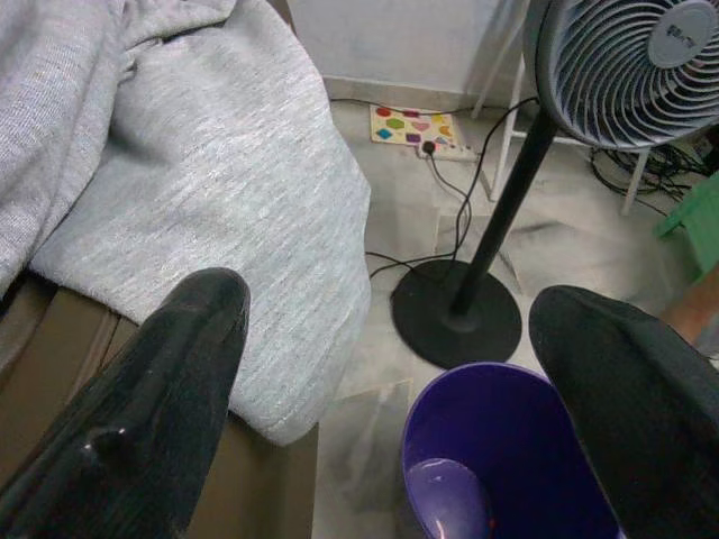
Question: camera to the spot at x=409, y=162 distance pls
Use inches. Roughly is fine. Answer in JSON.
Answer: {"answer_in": 52}

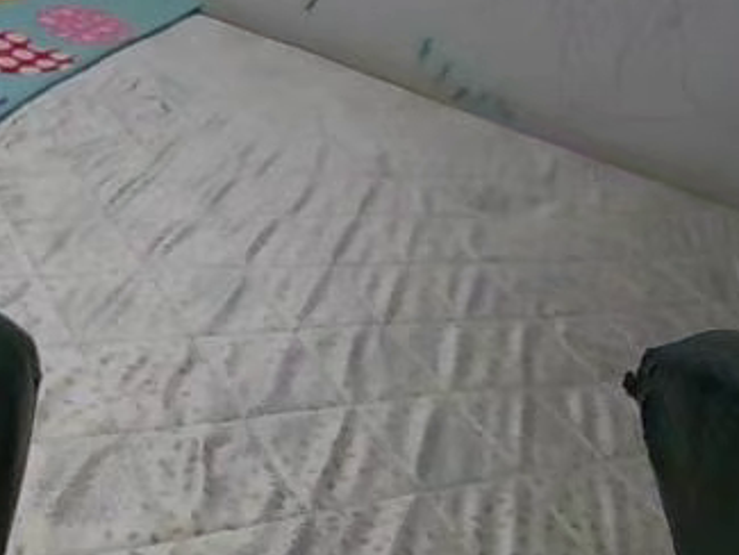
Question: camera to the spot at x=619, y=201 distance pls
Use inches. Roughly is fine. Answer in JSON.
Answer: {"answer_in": 51}

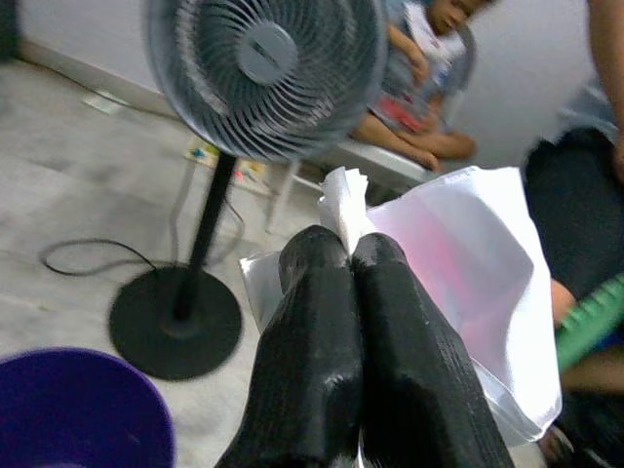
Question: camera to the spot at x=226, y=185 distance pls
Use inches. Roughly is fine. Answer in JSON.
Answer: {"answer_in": 26}

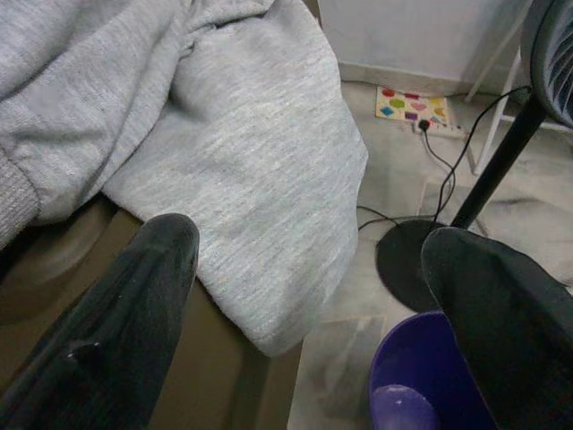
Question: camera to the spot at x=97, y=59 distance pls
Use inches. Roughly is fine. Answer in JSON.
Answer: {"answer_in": 5}

